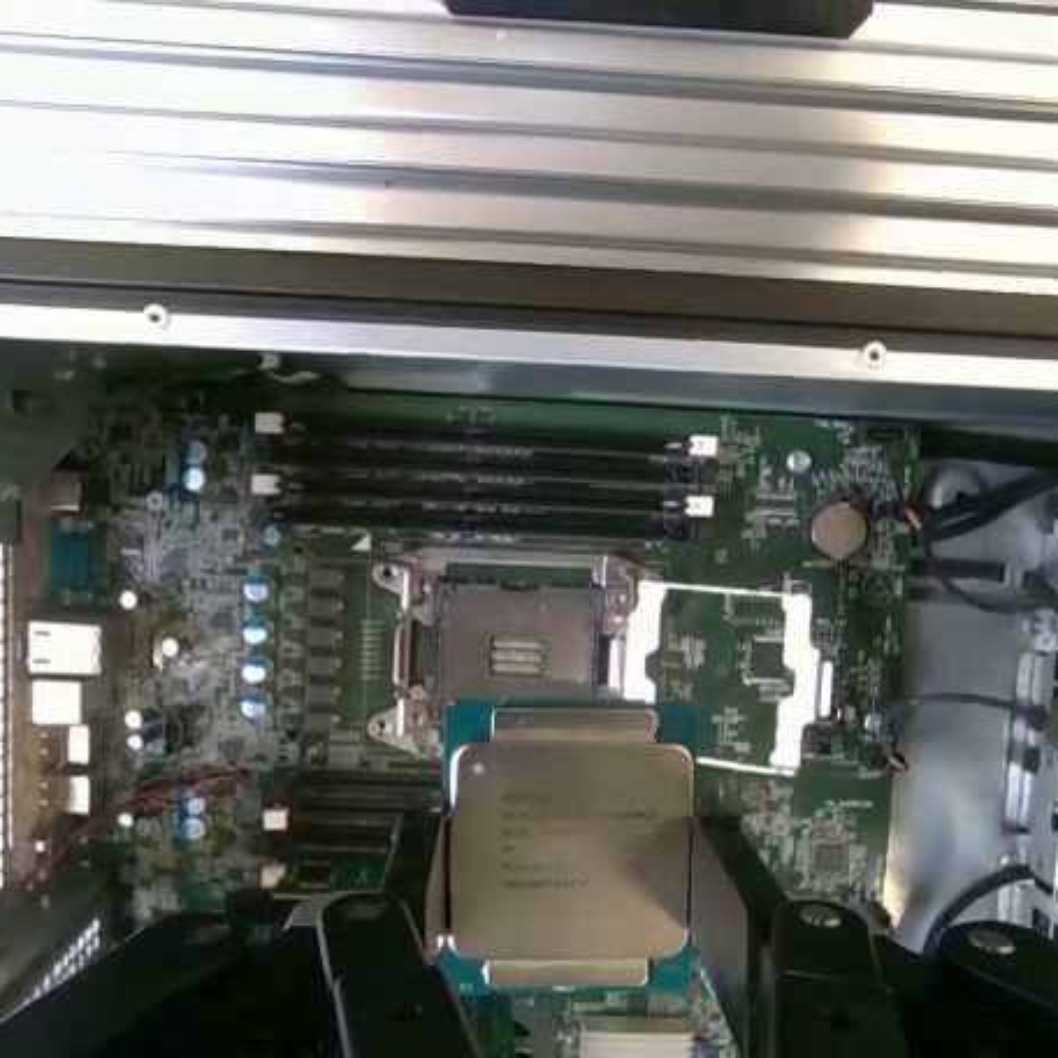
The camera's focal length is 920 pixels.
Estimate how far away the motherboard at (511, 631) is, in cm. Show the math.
Physical size ~ 28.1 cm
Opposite edges: (127, 642), (904, 620)
Size in the image = sqrt((904 - 127)**2 + (642 - 620)**2) = 777 px
Distance from the camera = focal length * physical size / size in the image = 920 * 28.1 / 777 = 33.3 cm
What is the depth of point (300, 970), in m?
0.11
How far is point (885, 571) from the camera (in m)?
0.34
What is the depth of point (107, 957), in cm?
9.7
